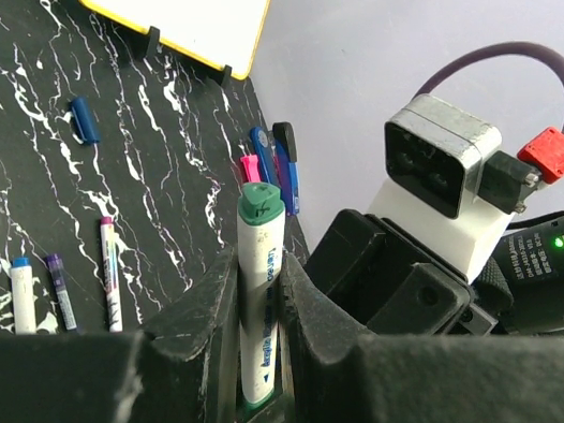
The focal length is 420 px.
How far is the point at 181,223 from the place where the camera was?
461 mm

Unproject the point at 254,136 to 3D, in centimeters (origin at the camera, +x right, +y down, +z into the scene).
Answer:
(-4.3, -11.7, 65.7)

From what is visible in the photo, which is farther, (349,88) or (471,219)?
(349,88)

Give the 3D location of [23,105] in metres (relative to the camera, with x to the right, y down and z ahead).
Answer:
(-0.206, -0.084, 0.323)

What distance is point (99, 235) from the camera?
1.182ft

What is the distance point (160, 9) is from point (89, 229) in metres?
0.253

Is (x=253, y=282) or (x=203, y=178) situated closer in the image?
(x=253, y=282)

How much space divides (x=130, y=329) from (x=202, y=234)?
151mm

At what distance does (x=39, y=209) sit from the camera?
31.6 centimetres

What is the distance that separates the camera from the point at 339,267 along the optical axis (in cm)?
18.9

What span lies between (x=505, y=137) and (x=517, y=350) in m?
0.688

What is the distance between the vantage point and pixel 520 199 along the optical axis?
0.169 metres

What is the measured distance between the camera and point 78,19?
0.397 meters

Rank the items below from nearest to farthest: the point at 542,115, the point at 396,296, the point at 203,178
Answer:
the point at 396,296 → the point at 203,178 → the point at 542,115

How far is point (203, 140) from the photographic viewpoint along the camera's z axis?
0.538 metres

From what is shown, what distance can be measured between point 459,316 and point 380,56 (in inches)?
23.00

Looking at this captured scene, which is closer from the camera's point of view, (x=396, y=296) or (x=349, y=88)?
(x=396, y=296)

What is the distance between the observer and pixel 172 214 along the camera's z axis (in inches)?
17.80

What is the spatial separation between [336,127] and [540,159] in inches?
22.35

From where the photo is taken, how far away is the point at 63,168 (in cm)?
34.4

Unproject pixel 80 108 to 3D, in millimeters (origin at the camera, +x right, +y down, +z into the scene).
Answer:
(-178, -91, 363)

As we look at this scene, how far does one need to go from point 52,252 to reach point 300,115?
51.3cm

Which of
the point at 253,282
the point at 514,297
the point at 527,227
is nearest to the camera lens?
the point at 253,282
